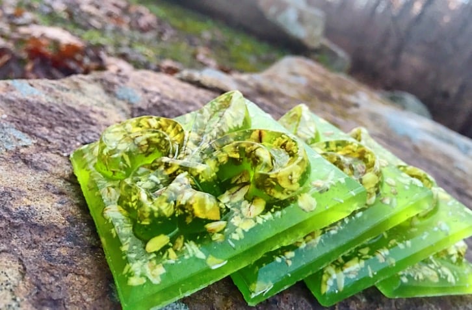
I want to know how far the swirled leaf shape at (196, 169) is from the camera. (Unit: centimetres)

Estimated at 17.5 centimetres.

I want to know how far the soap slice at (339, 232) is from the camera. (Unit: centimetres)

Estimated at 18.9 centimetres.

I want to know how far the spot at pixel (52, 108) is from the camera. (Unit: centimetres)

Estimated at 23.1 centimetres.

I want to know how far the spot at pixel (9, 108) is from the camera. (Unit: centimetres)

Estimated at 22.0 centimetres.

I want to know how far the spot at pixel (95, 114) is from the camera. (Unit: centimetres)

Estimated at 24.1 centimetres.

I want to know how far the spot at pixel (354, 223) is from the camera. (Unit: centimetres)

Estimated at 19.0 centimetres.

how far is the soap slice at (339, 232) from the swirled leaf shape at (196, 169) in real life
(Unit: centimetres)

About 4.2 centimetres, straight-line.

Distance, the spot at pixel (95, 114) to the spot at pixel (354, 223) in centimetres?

approx 9.8 centimetres

